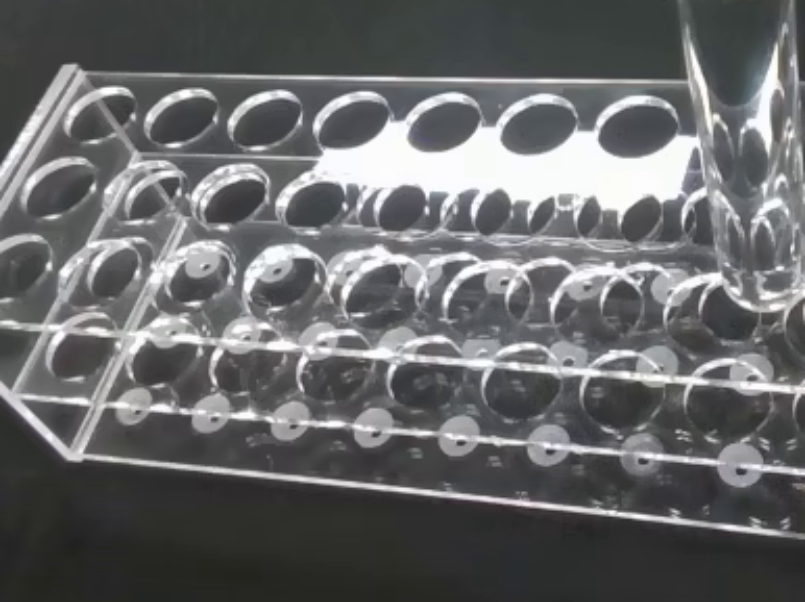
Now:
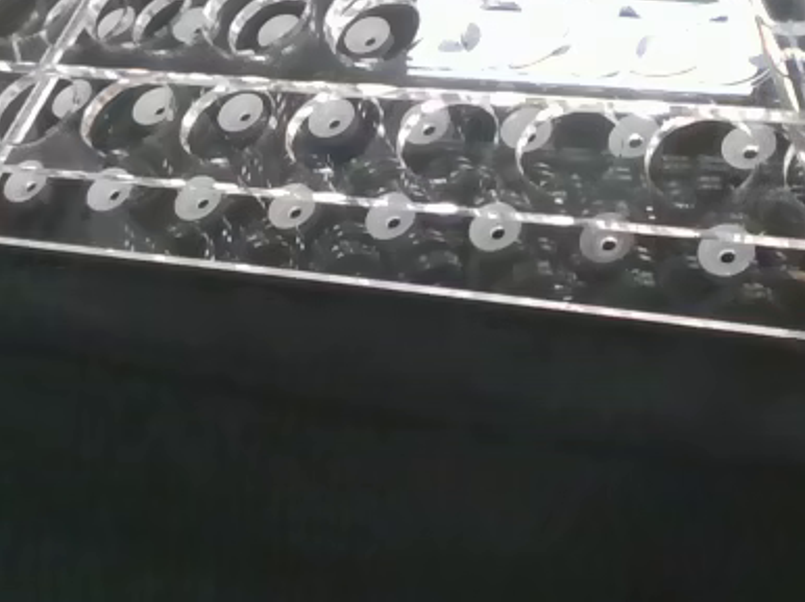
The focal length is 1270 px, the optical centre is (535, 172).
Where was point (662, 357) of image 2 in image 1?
[691, 557]
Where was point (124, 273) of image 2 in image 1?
[219, 486]
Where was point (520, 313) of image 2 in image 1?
[572, 520]
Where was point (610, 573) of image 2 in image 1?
out of view
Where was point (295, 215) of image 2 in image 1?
[375, 436]
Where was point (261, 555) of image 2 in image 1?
out of view
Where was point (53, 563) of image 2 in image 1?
out of view
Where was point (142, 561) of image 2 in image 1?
out of view
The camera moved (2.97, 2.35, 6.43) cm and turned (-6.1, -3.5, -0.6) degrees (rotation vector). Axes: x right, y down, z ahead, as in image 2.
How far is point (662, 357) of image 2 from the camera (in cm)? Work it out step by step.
Match in image 1: (691, 557)
Lens distortion: small
Corrected for the turn = (691, 557) rotated by (6.1, 3.5, 0.6) degrees = (762, 418)
Disparity in x = 762 − 662 = 100 px
Pixels from centre = 762 − 535 = 227 px
Depth = (focal length × move right − pixels from centre × move ahead) ÷ disparity = (1270 × 2.97 − 227 × 6.43) ÷ 100 = (3771.9 − 1459.61) ÷ 100 = 2312.29 ÷ 100 = 23.1 cm
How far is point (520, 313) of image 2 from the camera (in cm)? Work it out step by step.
Match in image 1: (572, 520)
Lens distortion: small
Corrected for the turn = (572, 520) rotated by (6.1, 3.5, 0.6) degrees = (645, 380)
Disparity in x = 645 − 520 = 125 px
Pixels from centre = 645 − 535 = 110 px
Depth = (focal length × move right − pixels from centre × move ahead) ÷ disparity = (1270 × 2.97 − 110 × 6.43) ÷ 125 = (3771.9 − 707.3) ÷ 125 = 3064.6 ÷ 125 = 24.5 cm
